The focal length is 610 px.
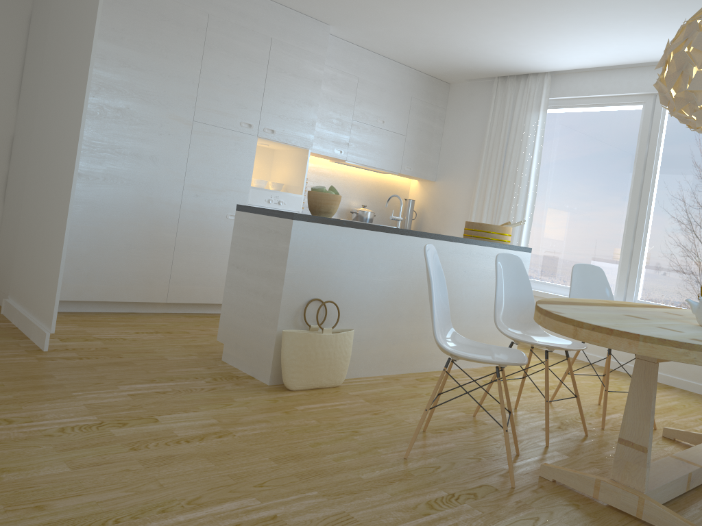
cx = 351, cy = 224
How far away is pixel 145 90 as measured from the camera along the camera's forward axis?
4.50m

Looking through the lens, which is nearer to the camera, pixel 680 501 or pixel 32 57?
pixel 680 501

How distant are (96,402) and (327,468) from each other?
1.09 m

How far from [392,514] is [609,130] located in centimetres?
469

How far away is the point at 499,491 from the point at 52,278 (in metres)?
2.59

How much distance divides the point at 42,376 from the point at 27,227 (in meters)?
1.35

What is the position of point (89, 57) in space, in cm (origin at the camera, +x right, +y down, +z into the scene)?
(-144, -92, 333)

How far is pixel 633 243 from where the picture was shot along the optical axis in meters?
5.42

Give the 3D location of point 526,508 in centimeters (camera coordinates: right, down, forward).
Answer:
(64, 104, 222)

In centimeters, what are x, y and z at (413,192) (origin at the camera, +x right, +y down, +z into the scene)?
(75, -39, 730)

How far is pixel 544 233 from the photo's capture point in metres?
6.06

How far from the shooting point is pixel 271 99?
17.2 ft

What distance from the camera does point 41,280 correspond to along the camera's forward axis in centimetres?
354

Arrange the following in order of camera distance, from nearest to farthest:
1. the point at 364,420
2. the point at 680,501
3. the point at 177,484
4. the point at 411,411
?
1. the point at 177,484
2. the point at 680,501
3. the point at 364,420
4. the point at 411,411

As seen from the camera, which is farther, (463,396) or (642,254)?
(642,254)

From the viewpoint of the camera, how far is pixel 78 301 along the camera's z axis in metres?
4.42

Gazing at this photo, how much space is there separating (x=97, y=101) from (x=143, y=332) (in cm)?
166

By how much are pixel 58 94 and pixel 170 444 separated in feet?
7.85

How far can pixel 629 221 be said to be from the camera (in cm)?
542

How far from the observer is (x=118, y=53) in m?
4.34

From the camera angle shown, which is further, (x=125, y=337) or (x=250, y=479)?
(x=125, y=337)

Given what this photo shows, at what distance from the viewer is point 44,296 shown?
11.4ft

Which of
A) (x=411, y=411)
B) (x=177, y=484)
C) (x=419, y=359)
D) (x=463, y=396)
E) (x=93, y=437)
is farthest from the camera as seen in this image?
(x=419, y=359)
